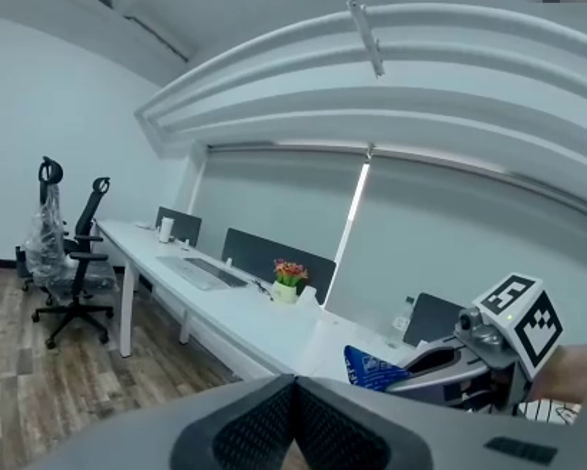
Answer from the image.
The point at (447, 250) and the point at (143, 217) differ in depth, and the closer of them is the point at (447, 250).
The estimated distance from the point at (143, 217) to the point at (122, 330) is 1.913 metres.
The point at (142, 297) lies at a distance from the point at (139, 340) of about 0.861 metres.
